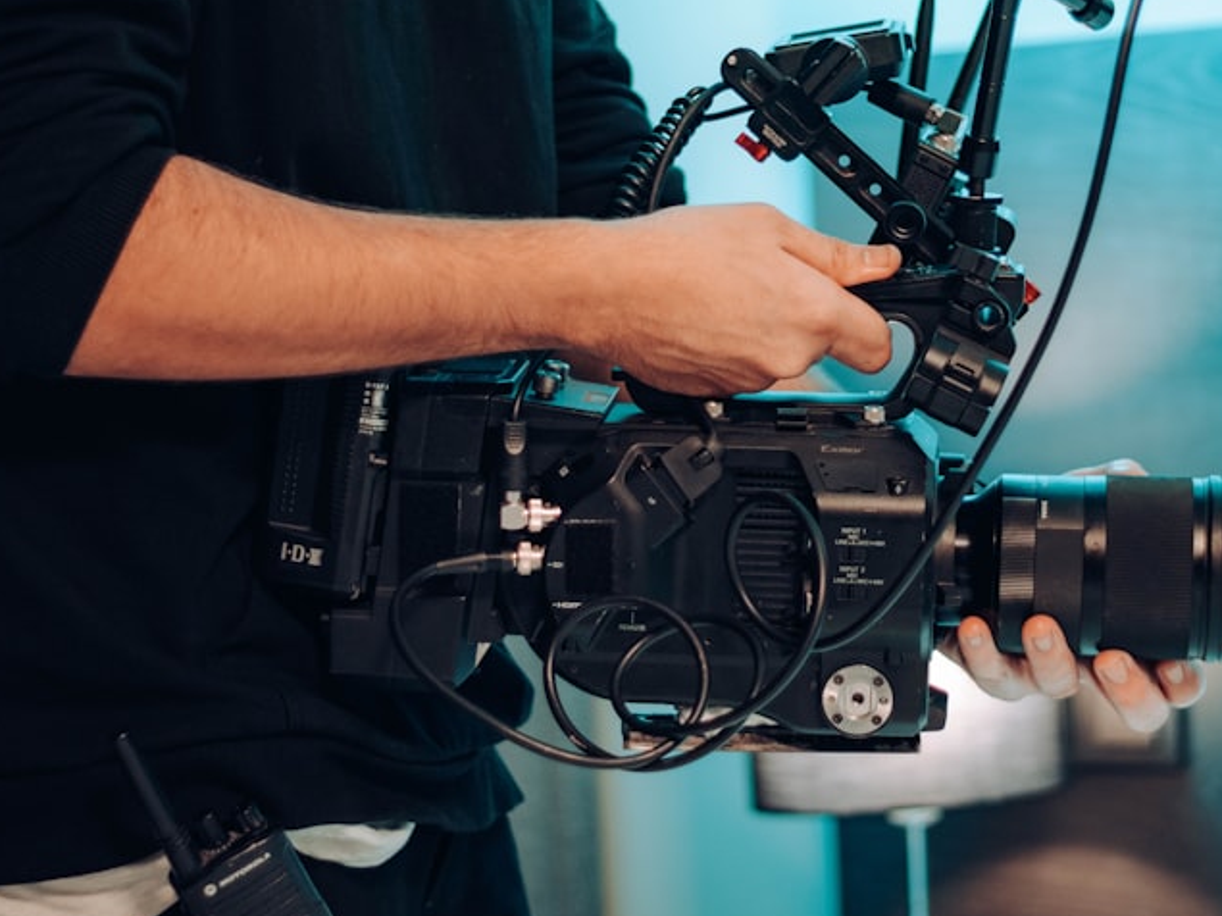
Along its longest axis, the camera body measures 302 mm.
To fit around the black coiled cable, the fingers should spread 18 mm.
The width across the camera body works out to 123 mm.
